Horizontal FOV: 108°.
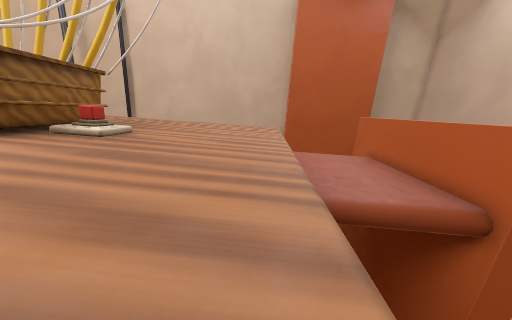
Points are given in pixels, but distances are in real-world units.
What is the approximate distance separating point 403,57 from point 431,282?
198.7 cm

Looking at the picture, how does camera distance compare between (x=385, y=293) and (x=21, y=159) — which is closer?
(x=21, y=159)

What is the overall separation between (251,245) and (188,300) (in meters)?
0.042

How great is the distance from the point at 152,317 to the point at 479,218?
54.0 cm

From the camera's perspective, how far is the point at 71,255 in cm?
9.4

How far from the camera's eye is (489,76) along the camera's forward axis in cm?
123.3

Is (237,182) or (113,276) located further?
(237,182)

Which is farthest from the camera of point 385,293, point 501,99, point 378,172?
point 501,99

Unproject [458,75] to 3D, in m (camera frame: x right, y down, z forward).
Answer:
(1.567, -0.654, 1.437)

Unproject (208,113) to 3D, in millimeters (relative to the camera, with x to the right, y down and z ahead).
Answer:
(-497, -487, 1945)

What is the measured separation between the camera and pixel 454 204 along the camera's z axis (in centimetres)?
37.5

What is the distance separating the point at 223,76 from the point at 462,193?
6.122 feet

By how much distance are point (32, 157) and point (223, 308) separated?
1.066ft

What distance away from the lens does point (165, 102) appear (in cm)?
194.4

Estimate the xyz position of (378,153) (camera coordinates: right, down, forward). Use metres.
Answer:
(0.470, -0.025, 0.713)

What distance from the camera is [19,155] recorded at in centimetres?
24.2

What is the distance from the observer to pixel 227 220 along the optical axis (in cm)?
13.2

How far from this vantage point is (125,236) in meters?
0.109

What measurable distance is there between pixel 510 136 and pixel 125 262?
58.0 centimetres

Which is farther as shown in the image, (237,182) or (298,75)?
(298,75)

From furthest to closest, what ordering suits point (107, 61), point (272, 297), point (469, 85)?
point (107, 61) → point (469, 85) → point (272, 297)

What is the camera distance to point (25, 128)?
441 millimetres

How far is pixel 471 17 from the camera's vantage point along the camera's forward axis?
137.6 cm
